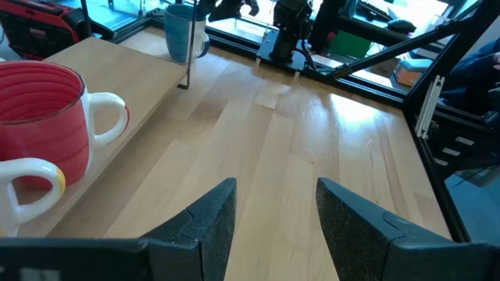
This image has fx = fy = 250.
> Work out how the tool tip must move in its own frame to touch the red mug. Give it in inches. Number only. Count left and up and forward as positive.
8.3, 0.2, 5.7
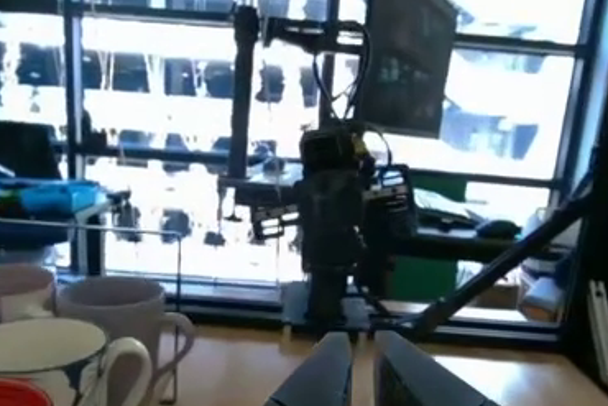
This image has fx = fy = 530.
> Work out how the tool tip must move in its own frame to touch the glossy blue floral mug near (53, 352). Give it in inches. Number only. Count left and up and forward as positive.
6.4, -4.1, 7.1
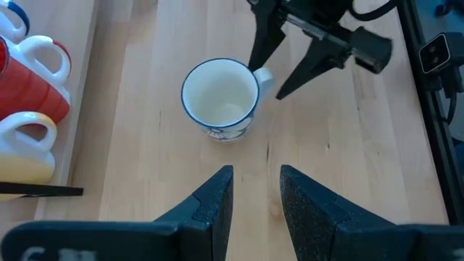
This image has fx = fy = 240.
> Work out how the tool tip must move in its own frame to touch the red mug. Give it in inches. Number only. Use signs: + is left and up and forward.
9.2, 0.4, 6.3
